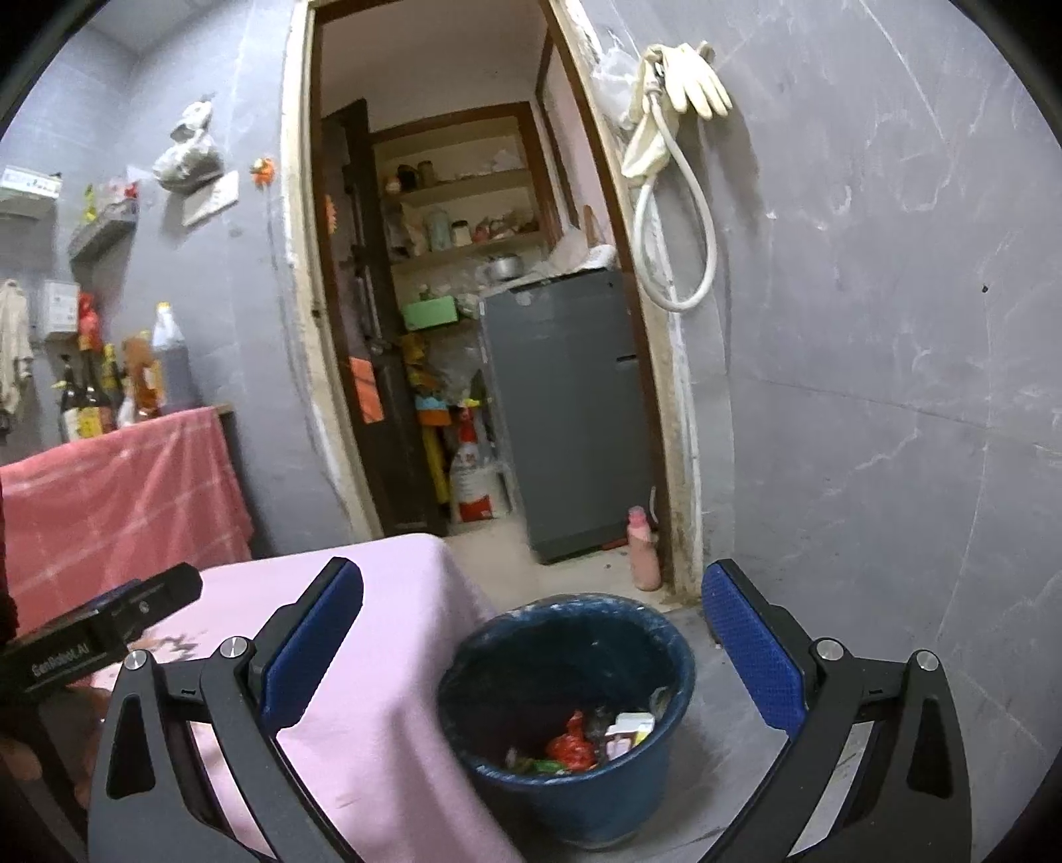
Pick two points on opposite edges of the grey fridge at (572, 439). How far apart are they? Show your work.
Real size ~ 83.8 cm
Edge pixels: (543, 281), (592, 549)
Apparent size = sqrt((592 - 543)**2 + (549 - 281)**2) = 272 px
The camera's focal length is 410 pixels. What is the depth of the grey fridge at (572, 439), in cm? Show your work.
Depth = focal length * real size / apparent size = 410 * 83.8 / 272 = 126.3 cm
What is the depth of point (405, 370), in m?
1.559
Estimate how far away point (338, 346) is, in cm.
80.6
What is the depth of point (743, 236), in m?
0.586
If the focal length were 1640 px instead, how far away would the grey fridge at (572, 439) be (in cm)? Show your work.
Depth = focal length * real size / apparent size = 1640 * 83.8 / 272 = 505.3 cm
